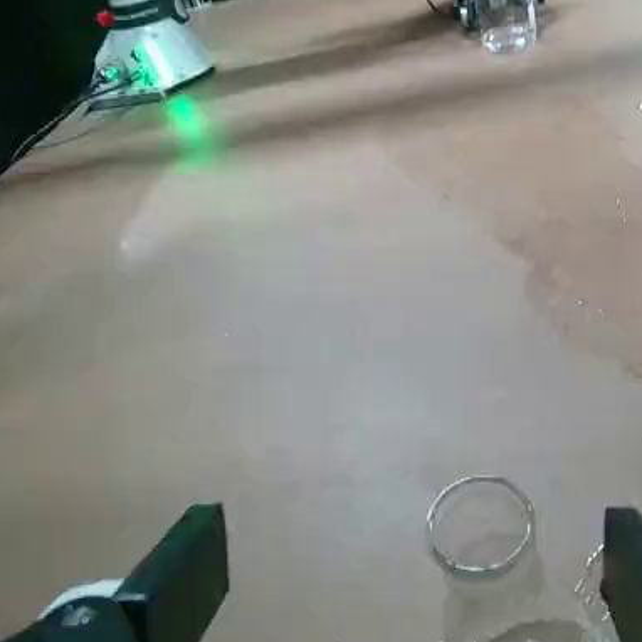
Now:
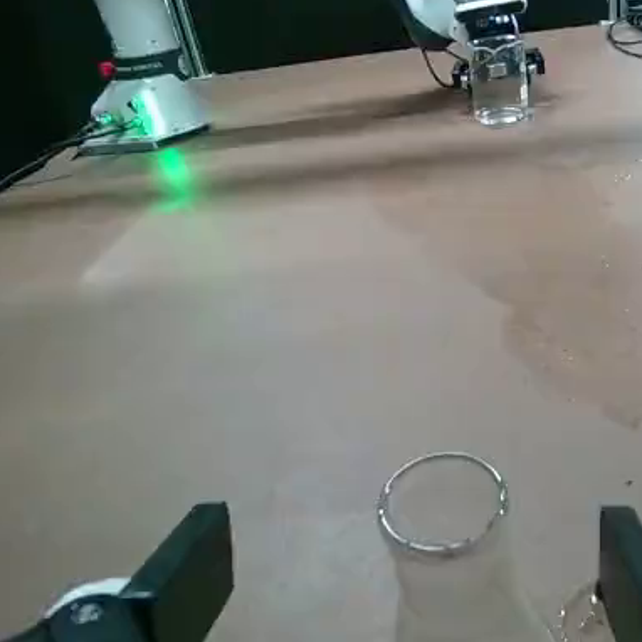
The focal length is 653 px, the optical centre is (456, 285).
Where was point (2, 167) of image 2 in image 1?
[18, 131]
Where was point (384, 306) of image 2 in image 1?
[407, 265]
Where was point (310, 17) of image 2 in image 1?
out of view
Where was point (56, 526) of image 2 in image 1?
[134, 499]
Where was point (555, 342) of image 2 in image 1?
[573, 295]
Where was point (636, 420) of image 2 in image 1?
out of view
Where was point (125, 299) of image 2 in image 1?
[159, 269]
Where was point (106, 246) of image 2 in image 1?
[133, 211]
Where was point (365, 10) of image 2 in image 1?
out of view
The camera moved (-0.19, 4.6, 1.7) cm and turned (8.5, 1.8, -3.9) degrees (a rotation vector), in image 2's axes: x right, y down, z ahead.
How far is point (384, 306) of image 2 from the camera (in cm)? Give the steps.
In image 1: (407, 265)
Lens distortion: small
With the camera's turn undone = (407, 265) rotated by (-8.5, -1.8, 3.9) degrees = (384, 358)
Parallax in y = 358 - 306 = 52 px
Pixels from centre = 358 - 285 = 73 px
Depth = (focal length · move down - pixels from centre · move ahead) / parallax = (653 · 4.6 - 73 · 1.7) / 52 = (3003.8 - 124.1) / 52 = 2879.7 / 52 = 55.4 cm
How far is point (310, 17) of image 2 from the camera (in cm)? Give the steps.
In image 1: out of view, so can't triangulate
Depth ≈ 172.7 cm
